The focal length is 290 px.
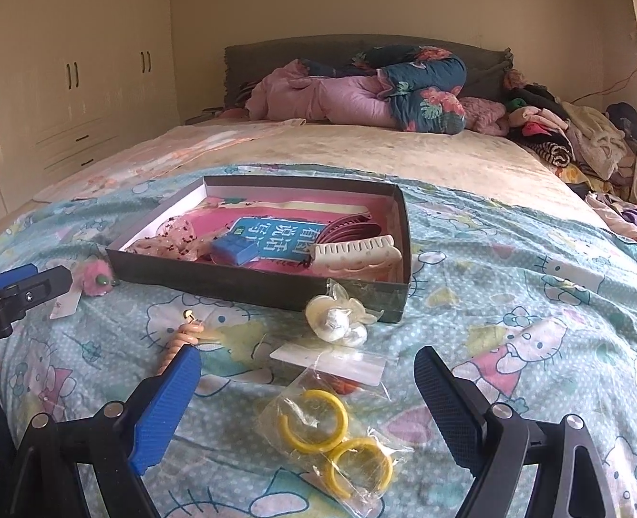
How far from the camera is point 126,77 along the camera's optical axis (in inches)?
69.13

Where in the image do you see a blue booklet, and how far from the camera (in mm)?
[284, 235], 331 mm

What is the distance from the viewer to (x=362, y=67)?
142.2 centimetres

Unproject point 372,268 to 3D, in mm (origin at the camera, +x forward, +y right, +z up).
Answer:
(249, 46, -8)

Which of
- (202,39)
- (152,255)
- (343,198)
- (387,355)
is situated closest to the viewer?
(387,355)

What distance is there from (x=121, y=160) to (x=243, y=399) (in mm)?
1156

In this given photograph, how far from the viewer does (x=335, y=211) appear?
1.285ft

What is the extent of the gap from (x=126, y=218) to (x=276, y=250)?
0.298m

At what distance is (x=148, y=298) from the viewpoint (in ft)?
0.782

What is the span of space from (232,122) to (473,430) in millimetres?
1737

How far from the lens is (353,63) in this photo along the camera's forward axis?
1449 millimetres

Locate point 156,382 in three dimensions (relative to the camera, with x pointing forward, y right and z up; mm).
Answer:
(78, -52, -40)

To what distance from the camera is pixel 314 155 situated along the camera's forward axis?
66.0cm

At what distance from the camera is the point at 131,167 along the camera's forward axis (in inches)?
29.28

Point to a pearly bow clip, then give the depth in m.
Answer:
[339,321], 0.182 m

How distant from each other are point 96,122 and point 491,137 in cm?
269.9

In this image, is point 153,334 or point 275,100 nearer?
point 153,334

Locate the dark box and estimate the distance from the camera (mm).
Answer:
(258, 285), 226 mm

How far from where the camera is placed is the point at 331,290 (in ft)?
0.676

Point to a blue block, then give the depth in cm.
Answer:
[234,249], 26.9 cm

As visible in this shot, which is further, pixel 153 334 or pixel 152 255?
pixel 152 255

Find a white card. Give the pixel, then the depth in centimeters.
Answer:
[327,361], 16.7 centimeters

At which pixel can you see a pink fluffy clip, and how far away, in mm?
(96, 275), 229 mm
